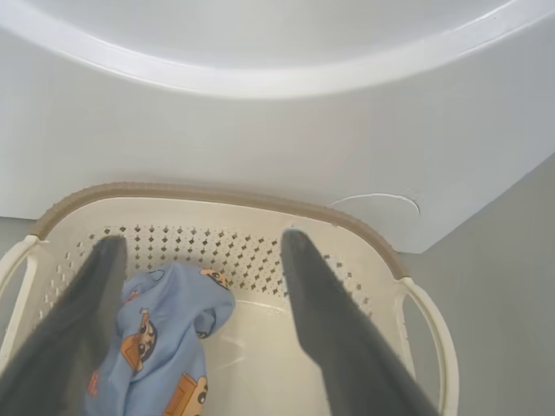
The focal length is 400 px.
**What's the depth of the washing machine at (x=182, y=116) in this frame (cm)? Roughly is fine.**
Roughly 27 cm

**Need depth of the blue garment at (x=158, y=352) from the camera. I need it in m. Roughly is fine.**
Roughly 0.28 m

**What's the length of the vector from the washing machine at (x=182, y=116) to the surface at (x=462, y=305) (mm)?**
Roughly 389 mm

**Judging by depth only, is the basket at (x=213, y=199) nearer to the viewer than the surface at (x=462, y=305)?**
Yes

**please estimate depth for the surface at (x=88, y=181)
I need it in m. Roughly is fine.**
Roughly 0.32 m

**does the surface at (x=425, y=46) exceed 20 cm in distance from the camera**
Yes

